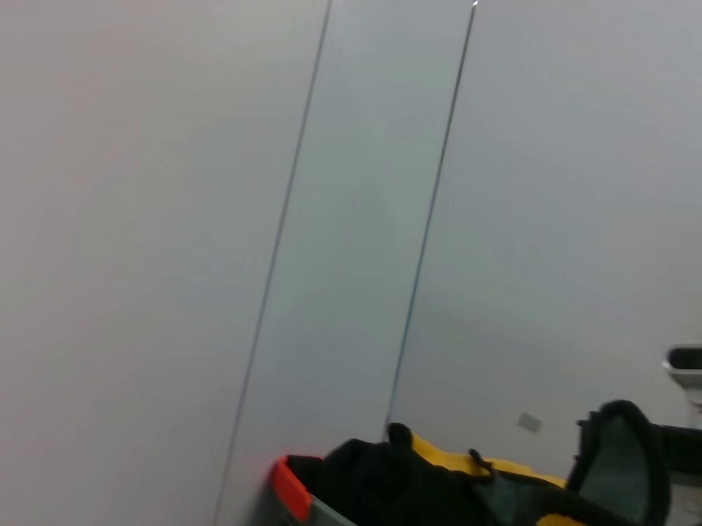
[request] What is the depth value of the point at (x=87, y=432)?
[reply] Around 16.3 in
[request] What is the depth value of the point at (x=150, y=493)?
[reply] Around 18.6 in
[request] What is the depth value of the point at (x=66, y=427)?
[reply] Around 15.8 in
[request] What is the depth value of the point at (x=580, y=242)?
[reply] Around 33.6 in
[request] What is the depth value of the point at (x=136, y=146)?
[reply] Around 16.4 in
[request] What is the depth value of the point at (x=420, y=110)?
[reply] Around 30.3 in
